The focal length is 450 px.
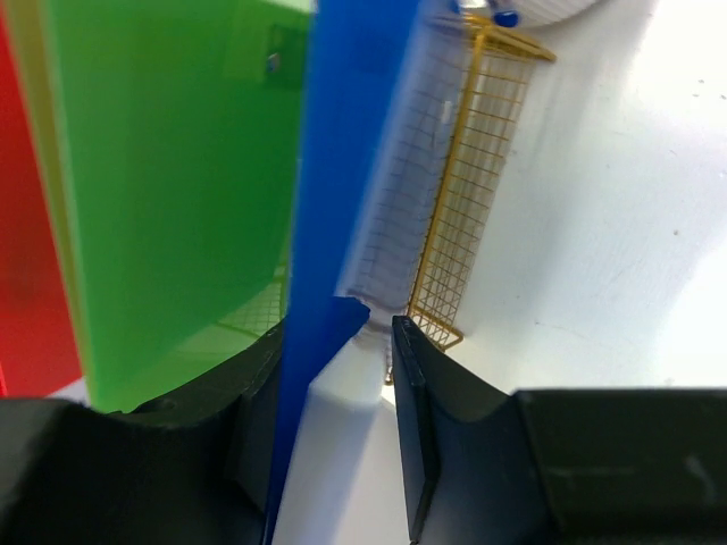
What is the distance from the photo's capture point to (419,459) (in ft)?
0.262

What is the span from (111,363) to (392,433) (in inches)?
16.28

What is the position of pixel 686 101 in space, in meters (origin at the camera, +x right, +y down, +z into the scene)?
(0.203, -0.112, 0.277)

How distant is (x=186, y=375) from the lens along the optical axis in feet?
0.687

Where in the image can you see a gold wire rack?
[466,170]

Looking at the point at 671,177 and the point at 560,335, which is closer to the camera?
the point at 671,177

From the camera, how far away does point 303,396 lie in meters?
0.107

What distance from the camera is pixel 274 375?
0.327 feet

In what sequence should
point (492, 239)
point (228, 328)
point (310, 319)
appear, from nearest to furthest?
point (310, 319)
point (228, 328)
point (492, 239)

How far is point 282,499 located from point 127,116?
124 millimetres

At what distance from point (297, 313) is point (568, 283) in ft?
1.028

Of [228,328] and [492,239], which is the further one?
[492,239]

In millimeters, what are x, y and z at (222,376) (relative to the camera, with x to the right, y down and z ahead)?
(-30, 21, 93)

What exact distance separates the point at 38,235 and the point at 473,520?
0.254 m

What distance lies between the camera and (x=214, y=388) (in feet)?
0.281

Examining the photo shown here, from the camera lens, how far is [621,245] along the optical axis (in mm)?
320

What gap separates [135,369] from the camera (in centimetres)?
17.6

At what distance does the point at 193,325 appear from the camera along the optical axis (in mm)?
206
